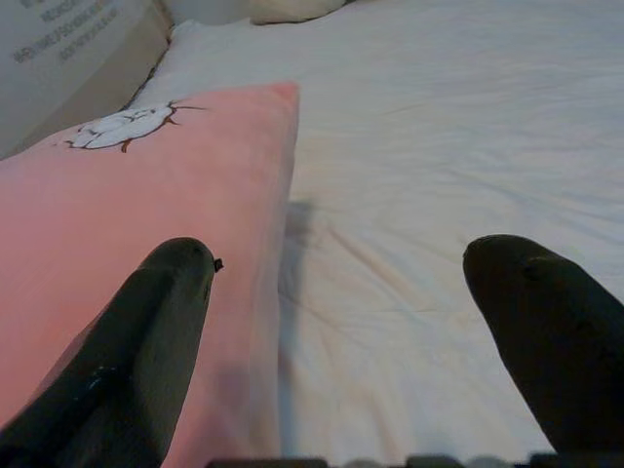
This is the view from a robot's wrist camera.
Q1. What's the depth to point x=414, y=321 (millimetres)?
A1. 235 mm from the camera.

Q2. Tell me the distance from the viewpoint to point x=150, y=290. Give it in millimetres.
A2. It's about 74 mm away.

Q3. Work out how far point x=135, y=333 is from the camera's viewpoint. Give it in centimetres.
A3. It's roughly 6.4 cm from the lens.

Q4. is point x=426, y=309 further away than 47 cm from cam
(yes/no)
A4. No

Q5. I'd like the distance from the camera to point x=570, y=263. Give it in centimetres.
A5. Approximately 7.8 cm.

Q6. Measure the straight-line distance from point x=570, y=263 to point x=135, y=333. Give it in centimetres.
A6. The distance is about 8.1 cm.

